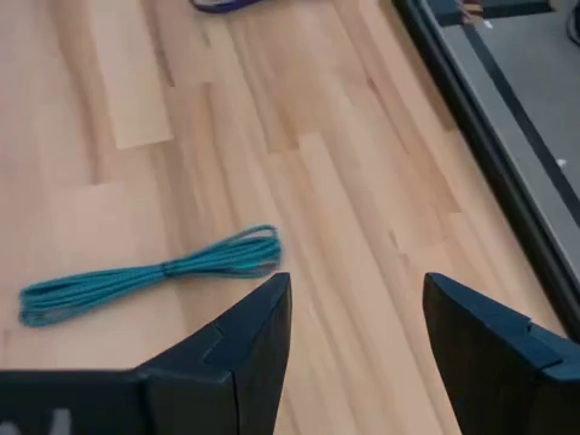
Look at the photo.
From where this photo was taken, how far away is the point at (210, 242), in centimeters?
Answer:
29.2 centimeters
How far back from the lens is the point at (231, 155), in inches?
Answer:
12.6 inches
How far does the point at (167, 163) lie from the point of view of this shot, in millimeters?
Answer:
311 millimeters
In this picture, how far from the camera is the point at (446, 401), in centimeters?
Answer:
26.7 centimeters
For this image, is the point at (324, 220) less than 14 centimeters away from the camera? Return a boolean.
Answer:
False
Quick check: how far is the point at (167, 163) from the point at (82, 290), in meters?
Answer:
0.108 meters
